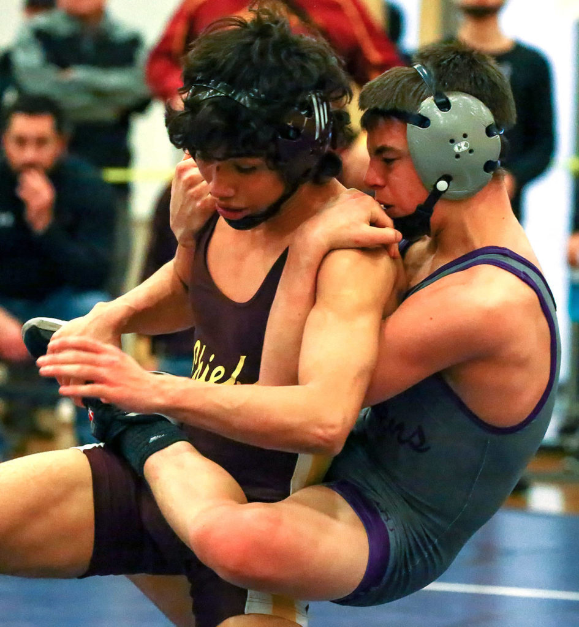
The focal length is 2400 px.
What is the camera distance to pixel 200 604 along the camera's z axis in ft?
17.6

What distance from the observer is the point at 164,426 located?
5.48 metres

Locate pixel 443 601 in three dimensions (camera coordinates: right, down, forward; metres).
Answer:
(0.50, 0.93, 7.75)

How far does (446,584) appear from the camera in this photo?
8133mm

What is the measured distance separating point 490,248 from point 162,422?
877 mm

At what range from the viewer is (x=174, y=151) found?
16.5 metres

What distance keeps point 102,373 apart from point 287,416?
394 mm

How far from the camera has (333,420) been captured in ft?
15.7

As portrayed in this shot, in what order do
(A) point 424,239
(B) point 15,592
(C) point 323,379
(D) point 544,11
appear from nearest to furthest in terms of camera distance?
1. (C) point 323,379
2. (A) point 424,239
3. (B) point 15,592
4. (D) point 544,11

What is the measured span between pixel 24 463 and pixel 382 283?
91 centimetres

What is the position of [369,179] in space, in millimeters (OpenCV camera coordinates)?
(181, -301, 5402)

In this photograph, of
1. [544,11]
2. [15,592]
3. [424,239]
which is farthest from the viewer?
[544,11]

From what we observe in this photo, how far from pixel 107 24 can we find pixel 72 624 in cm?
561

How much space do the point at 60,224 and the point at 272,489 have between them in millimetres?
6095

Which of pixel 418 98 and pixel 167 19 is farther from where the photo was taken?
pixel 167 19

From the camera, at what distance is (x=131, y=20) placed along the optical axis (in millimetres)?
16891

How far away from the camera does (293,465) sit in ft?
17.7

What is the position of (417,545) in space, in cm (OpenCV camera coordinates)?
(28, 52, 532)

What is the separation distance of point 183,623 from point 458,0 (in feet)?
20.6

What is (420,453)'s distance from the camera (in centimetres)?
533

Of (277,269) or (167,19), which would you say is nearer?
(277,269)

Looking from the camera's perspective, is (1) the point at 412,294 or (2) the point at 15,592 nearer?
(1) the point at 412,294

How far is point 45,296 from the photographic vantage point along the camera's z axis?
37.4ft
